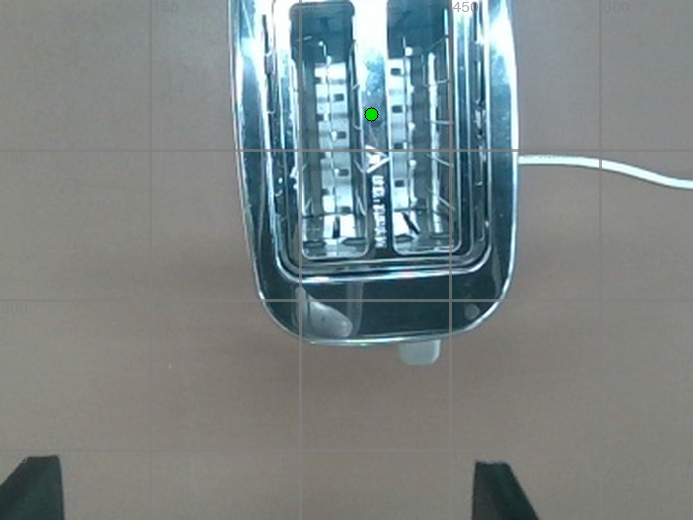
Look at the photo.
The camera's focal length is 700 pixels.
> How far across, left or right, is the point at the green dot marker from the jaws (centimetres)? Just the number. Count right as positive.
4.1
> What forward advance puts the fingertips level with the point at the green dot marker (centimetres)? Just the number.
24.2
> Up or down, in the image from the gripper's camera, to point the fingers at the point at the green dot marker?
up
